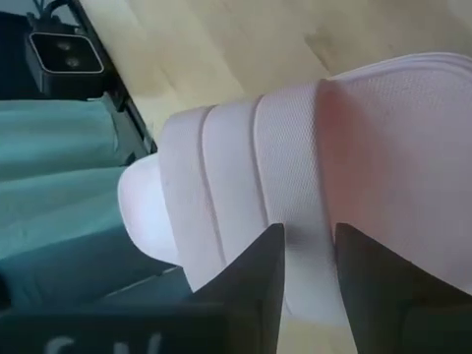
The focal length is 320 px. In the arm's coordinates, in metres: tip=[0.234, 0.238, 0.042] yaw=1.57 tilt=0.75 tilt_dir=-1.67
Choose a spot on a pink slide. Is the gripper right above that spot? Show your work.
Pink slide: pixel (385, 148)
Where the gripper would land: (321, 229)
Gap right in the picture ≈ 0.006 m
Gap up in the picture ≈ 0.025 m
Picture right, in the arm's axes = (cos(yaw), sin(yaw)) = (cos(1.57), sin(1.57)) = (0.001, 1.000)
Picture up, in the arm's axes = (-sin(yaw), cos(yaw)) = (-1.000, 0.001)
Move = gap right × picture right + gap up × picture up = 0.006 × (0.001, 1.000) + 0.025 × (-1.000, 0.001) = (-0.025, 0.006) m
New position = tip + move = (0.234, 0.238) + (-0.025, 0.006) = (0.209, 0.244) m
Length of the move = √((-0.025)² + 0.006²) = 0.026 m
Lined up (within 0.02 m)? 0.026 ≥ 0.02, so no
